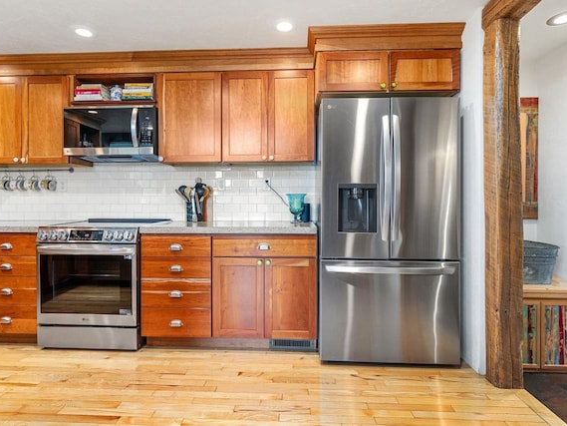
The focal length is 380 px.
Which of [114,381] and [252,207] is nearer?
[114,381]

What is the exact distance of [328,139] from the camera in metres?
2.54

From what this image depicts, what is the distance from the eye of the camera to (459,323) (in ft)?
8.35

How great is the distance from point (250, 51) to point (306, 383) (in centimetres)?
246

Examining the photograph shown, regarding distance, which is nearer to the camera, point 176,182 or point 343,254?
point 343,254

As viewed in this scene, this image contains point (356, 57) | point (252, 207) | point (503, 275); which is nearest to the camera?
point (503, 275)

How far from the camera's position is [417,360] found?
100 inches

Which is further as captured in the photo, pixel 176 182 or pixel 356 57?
pixel 176 182

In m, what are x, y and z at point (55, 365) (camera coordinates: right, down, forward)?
(-1.55, 1.03, 2.52)

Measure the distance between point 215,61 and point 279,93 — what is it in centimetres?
58

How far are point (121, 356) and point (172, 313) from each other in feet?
1.51

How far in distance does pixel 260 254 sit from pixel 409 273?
103 cm

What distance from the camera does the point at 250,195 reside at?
3421 mm

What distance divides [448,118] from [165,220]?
240 cm

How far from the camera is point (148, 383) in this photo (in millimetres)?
2281

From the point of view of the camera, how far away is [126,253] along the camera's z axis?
2737mm

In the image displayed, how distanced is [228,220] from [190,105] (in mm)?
1038

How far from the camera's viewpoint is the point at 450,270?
2509mm

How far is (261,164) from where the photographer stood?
10.9 feet

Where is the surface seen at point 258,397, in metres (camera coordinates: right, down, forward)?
(-0.14, 1.05, 2.14)

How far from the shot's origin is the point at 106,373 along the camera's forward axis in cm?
241

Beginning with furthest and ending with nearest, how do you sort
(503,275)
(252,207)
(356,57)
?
(252,207)
(356,57)
(503,275)

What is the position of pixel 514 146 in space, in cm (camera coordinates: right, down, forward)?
(136, -39, 225)
